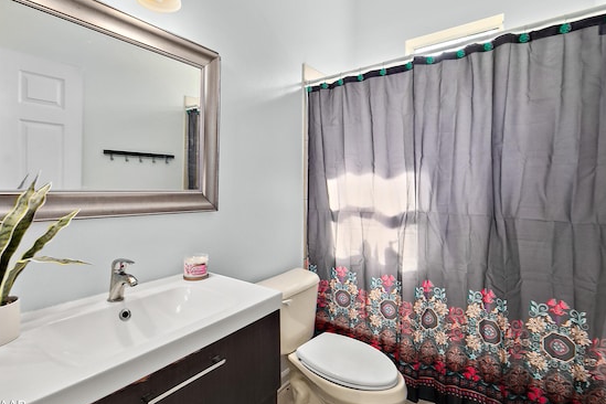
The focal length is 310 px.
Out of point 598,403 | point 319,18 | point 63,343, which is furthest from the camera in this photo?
point 319,18

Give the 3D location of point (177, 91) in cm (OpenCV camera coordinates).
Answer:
(-54, -47, 129)

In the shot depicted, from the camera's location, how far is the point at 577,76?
1.30 m

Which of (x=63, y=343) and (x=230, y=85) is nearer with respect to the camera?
(x=63, y=343)

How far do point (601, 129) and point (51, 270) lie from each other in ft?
6.70

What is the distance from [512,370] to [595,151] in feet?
3.21

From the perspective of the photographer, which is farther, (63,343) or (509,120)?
(509,120)

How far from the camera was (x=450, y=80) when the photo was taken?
5.09ft

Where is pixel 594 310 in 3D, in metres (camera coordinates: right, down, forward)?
(1.14, 0.42, 1.29)

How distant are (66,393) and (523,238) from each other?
163cm

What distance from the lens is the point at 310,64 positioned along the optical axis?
205 centimetres

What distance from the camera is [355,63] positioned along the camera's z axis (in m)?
2.53

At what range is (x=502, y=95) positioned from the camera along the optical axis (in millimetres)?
1433

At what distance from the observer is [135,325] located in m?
1.00

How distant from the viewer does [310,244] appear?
203 cm

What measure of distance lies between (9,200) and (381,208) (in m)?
1.57

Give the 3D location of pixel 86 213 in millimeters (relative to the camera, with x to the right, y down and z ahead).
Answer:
(-725, 38, 1019)

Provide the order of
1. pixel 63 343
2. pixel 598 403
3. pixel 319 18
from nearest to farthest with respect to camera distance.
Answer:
pixel 63 343 < pixel 598 403 < pixel 319 18

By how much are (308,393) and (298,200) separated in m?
1.05

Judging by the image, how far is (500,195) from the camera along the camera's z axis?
4.75 ft

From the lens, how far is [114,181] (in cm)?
111

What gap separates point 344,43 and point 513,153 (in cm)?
153

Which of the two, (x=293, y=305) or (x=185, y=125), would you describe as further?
(x=293, y=305)
